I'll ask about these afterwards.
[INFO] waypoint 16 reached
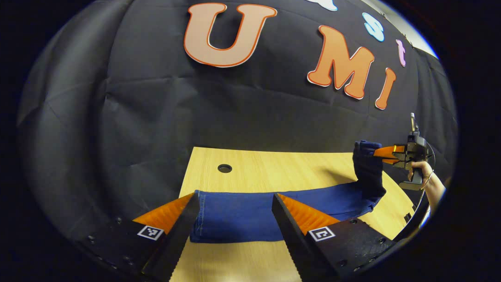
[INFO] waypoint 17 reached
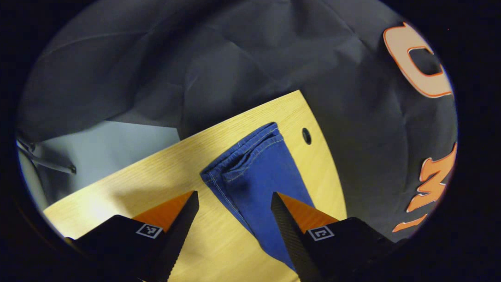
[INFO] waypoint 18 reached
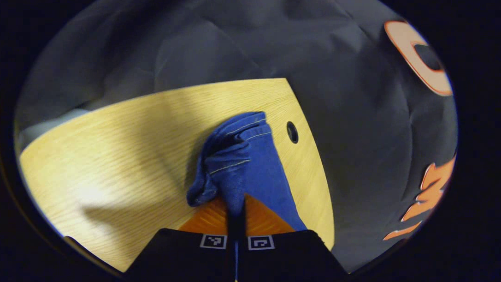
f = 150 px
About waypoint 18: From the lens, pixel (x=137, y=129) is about 9.1 cm away.
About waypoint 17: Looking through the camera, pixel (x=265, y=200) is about 21.3 cm away.
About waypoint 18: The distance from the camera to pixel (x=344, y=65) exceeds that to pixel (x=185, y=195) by 16.5 cm.
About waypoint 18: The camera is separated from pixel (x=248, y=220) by 9.4 cm.
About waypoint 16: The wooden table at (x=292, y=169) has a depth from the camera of 59.5 cm.
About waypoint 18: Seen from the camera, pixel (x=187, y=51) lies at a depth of 30.7 cm.
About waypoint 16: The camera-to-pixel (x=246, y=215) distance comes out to 33.8 cm.
